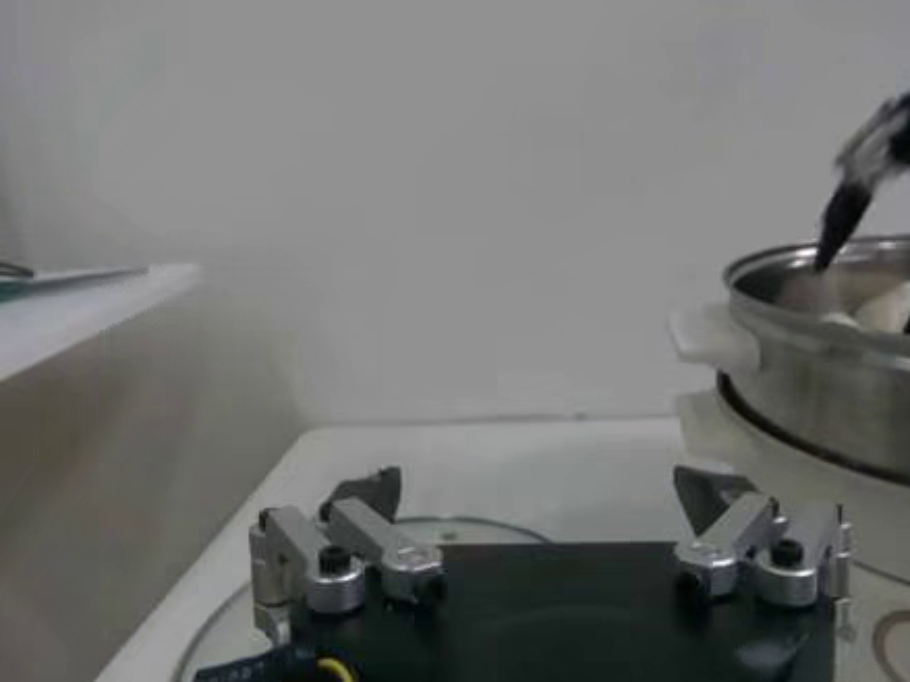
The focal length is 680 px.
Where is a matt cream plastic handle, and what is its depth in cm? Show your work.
Position in the image: (712, 341)
Edges: (672, 338), (755, 338)
Size in the image = 755 - 672 = 83 px
Physical size: about 4.7 cm
Distance = focal length * physical size / size in the image = 680 * 4.7 / 83 = 38.5 cm
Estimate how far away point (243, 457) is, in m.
0.82
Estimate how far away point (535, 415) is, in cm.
77.8
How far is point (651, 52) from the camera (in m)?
0.67
